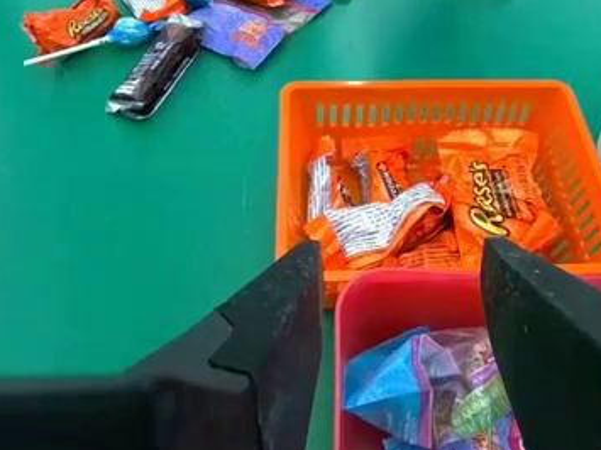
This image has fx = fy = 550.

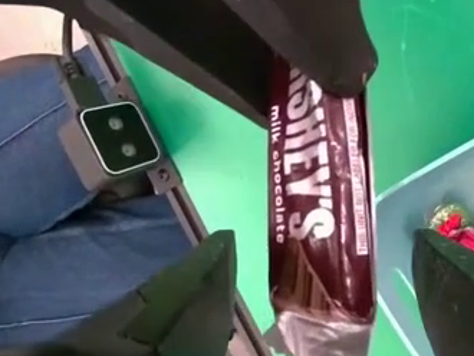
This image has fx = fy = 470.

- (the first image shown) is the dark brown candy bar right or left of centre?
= left
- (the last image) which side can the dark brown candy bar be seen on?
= right
